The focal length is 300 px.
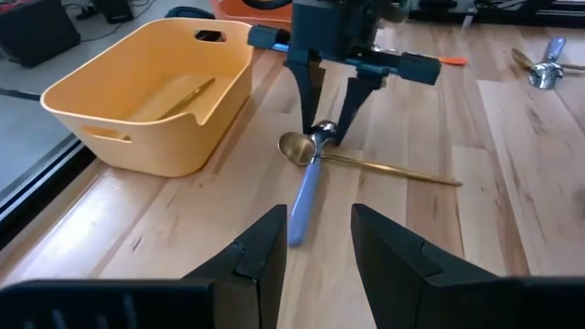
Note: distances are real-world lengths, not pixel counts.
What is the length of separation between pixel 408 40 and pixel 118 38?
9.932 ft

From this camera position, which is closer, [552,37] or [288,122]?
[288,122]

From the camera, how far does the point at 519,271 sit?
21.5cm

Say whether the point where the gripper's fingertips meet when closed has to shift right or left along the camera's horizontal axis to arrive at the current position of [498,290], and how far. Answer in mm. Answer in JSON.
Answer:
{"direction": "right", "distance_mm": 18}

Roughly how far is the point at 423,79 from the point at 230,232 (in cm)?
20.6

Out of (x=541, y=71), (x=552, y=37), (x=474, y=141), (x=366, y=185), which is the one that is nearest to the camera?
(x=366, y=185)

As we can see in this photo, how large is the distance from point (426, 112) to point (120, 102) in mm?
357

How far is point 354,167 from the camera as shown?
0.964ft

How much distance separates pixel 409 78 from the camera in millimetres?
251

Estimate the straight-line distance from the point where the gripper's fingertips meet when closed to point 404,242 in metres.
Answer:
0.040

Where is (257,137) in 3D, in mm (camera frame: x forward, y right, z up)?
(331, -41, 34)

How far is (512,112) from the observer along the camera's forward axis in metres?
0.346

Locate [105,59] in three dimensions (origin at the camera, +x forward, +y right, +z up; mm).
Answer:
(311, -200, 114)

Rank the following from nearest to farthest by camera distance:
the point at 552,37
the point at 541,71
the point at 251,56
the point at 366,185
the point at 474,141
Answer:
1. the point at 366,185
2. the point at 474,141
3. the point at 251,56
4. the point at 541,71
5. the point at 552,37

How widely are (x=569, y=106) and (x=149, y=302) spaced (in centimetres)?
47.6

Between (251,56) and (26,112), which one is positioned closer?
(251,56)

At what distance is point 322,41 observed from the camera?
0.809 ft

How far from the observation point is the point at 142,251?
238 mm

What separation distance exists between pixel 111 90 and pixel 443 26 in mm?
530

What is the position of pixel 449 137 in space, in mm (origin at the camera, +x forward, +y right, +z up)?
(320, 168, 33)

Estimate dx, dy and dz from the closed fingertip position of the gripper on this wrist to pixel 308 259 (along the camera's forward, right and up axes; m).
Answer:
(0.119, 0.001, -0.052)

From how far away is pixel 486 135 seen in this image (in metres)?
0.320

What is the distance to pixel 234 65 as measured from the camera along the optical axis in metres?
0.385

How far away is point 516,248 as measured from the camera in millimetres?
229

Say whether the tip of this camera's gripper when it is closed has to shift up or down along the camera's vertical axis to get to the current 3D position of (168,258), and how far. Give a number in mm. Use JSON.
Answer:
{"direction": "down", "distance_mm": 53}

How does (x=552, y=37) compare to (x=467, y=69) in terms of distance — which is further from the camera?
(x=552, y=37)

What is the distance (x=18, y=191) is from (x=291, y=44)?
0.922 ft
